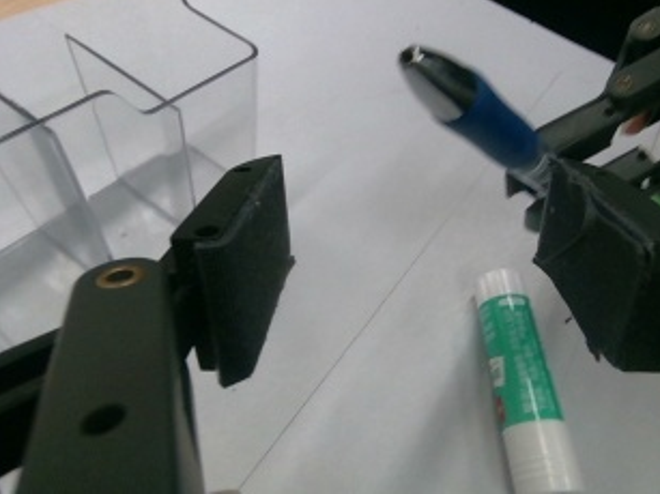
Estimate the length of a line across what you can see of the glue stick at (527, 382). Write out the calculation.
Actual span ≈ 2.4 cm
Edges: (492, 391), (548, 377)
Span in pixels = √((548 - 492)² + (391 - 377)²) = 58 px
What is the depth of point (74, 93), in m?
0.19
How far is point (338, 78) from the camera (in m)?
0.33
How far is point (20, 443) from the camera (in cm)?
6.5
